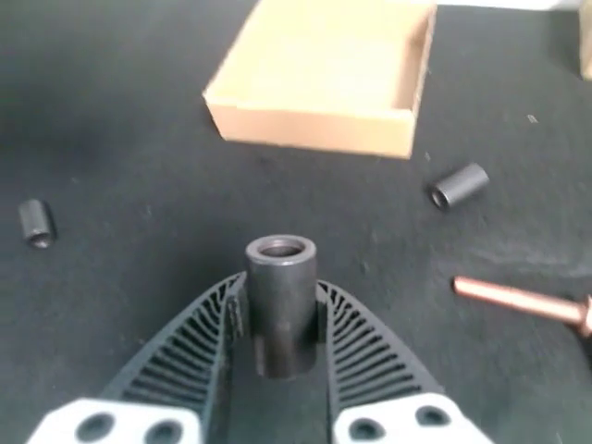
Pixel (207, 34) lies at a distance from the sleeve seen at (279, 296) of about 42cm.
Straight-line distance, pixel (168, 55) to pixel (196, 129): 13cm.
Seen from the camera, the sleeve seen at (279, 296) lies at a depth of 11cm.
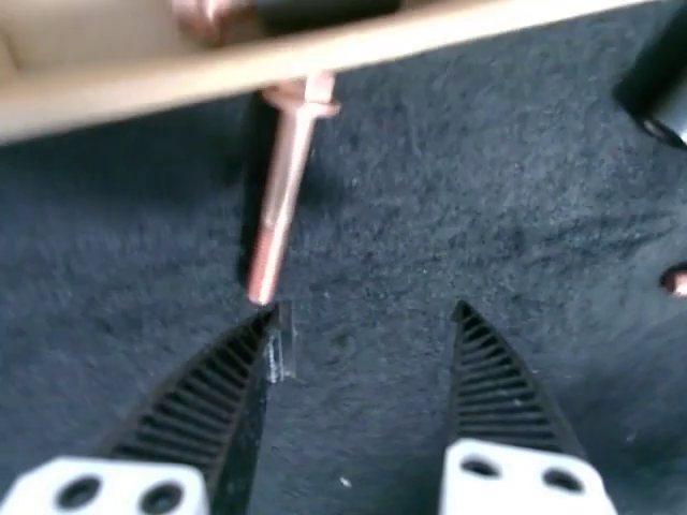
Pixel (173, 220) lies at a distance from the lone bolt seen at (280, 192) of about 4cm.
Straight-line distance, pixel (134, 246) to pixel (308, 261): 5cm.
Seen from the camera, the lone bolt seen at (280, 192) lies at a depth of 14cm.
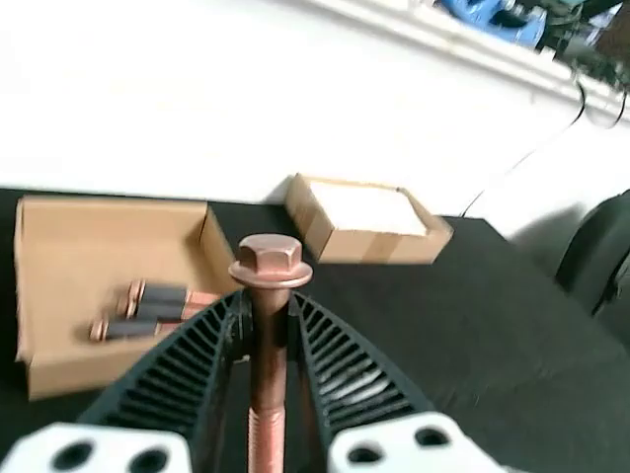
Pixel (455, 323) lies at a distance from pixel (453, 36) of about 31cm.
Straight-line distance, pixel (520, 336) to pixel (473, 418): 17cm.
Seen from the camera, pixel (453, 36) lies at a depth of 47cm.
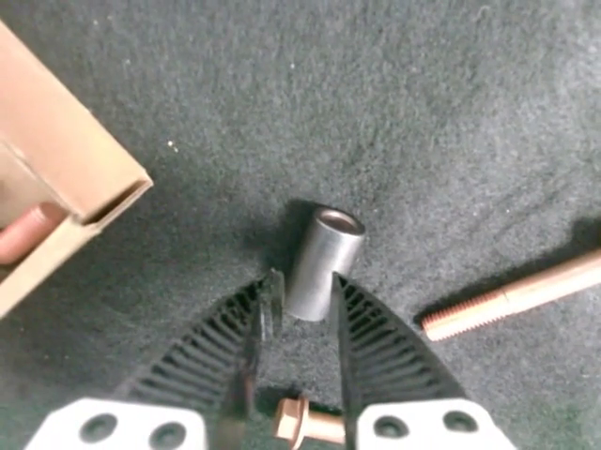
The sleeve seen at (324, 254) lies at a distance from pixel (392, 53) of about 6cm.
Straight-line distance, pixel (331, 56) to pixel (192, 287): 10cm.
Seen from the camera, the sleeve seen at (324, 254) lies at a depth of 13cm.
